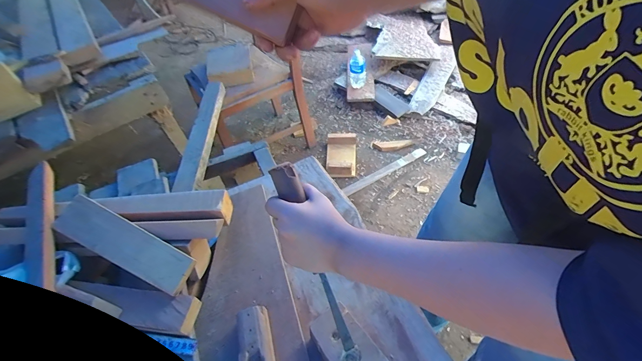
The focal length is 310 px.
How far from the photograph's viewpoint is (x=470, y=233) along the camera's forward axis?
52.5 centimetres

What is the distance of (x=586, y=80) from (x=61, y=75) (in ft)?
3.632

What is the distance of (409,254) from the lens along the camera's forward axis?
0.305 metres

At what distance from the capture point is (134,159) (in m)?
1.954

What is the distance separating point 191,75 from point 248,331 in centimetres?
140.4

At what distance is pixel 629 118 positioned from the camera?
115 mm

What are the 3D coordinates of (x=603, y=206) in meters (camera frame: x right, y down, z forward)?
(0.126, 0.012, 0.137)

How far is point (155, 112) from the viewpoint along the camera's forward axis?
102.7 centimetres

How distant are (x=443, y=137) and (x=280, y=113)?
3.273ft

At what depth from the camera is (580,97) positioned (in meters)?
0.130

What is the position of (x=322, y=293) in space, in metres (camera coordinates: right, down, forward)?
(0.003, 0.187, 0.509)

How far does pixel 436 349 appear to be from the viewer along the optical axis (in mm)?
440

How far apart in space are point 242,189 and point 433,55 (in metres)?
1.685

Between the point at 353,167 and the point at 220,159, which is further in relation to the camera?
the point at 353,167

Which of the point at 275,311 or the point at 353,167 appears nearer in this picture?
the point at 275,311

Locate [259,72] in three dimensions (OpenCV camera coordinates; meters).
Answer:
(-0.274, -0.484, 1.374)

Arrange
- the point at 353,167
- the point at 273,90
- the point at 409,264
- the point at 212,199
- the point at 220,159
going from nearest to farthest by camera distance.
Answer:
1. the point at 409,264
2. the point at 212,199
3. the point at 220,159
4. the point at 273,90
5. the point at 353,167

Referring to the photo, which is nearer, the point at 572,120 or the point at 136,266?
the point at 572,120

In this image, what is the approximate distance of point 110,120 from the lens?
0.925 meters

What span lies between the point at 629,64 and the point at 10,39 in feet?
5.021

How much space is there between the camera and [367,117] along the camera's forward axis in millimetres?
1851

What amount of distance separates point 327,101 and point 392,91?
0.416 meters

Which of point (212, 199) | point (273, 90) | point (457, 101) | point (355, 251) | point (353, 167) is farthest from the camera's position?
point (457, 101)
